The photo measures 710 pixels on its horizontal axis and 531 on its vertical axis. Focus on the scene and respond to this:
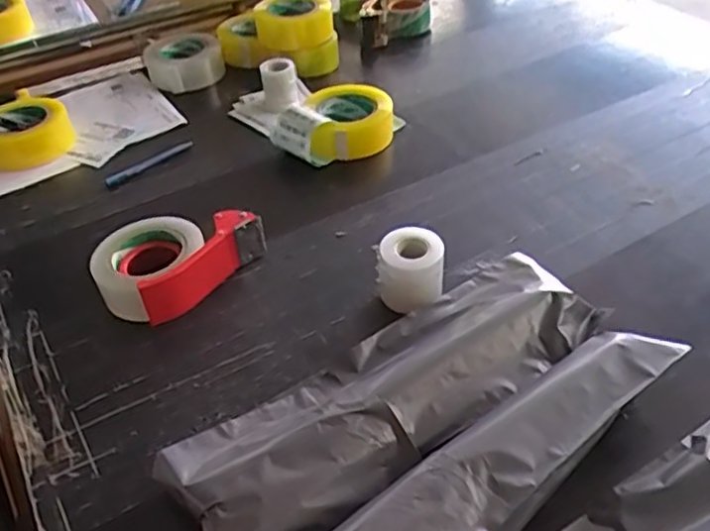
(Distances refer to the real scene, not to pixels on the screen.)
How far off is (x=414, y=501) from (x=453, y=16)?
1006mm

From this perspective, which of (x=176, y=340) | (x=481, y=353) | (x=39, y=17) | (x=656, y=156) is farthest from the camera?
(x=39, y=17)

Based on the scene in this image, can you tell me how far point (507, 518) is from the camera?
0.471 metres

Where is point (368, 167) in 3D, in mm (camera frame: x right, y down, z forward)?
(18, -134, 917)

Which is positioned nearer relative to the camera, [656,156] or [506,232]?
[506,232]

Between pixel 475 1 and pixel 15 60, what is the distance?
819 millimetres

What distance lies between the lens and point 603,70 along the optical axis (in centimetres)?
104.6

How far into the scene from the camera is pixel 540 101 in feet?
3.322

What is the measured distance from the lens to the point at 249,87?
3.501 ft

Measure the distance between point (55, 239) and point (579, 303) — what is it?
0.618 metres

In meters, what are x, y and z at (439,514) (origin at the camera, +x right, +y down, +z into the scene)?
(0.059, 0.174, 0.466)

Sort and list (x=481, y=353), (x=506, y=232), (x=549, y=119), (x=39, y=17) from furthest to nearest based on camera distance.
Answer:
(x=39, y=17)
(x=549, y=119)
(x=506, y=232)
(x=481, y=353)

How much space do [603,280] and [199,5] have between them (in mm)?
869

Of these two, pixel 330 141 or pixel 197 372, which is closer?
pixel 197 372

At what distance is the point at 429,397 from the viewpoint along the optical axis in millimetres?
559

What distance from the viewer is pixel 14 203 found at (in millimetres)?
870

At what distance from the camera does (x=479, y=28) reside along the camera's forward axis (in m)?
1.189

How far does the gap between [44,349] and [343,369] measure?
311 mm

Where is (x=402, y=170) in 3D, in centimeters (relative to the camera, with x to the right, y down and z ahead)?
(6.5, -13.0, 91.4)

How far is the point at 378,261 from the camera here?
2.248 ft

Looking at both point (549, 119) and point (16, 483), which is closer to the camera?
point (549, 119)

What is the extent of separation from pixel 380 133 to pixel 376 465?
0.509m

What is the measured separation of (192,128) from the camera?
3.248 ft
